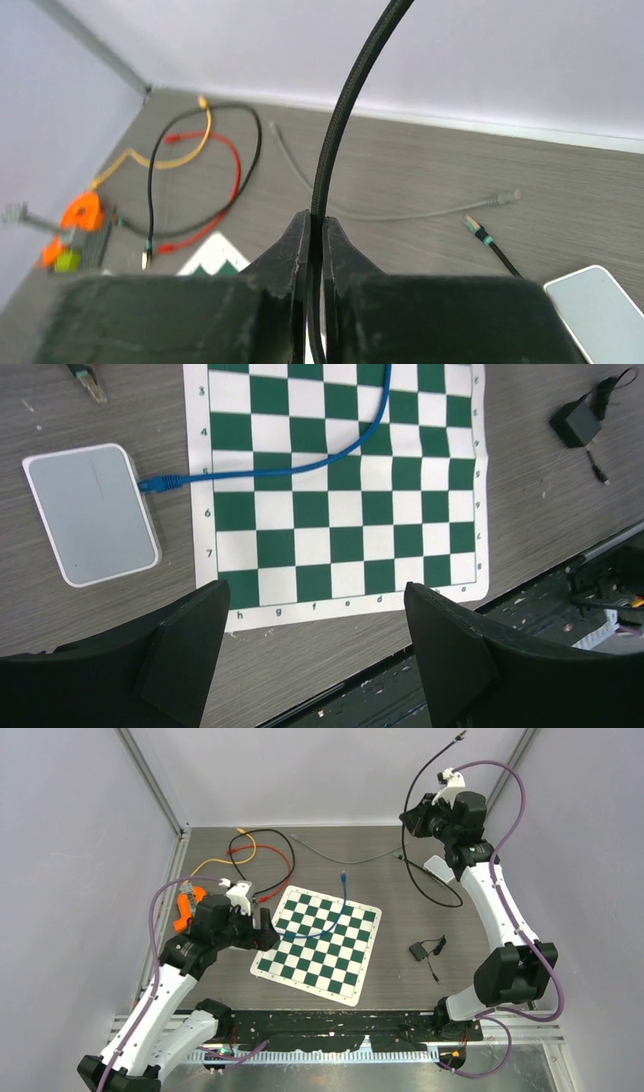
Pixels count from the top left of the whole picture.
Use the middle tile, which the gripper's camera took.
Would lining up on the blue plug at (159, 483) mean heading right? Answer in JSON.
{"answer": false}

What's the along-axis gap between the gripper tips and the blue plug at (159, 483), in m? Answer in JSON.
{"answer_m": 0.135}

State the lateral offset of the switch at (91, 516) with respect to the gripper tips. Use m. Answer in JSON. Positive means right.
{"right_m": -0.176}

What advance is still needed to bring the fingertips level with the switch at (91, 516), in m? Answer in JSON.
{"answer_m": 0.100}

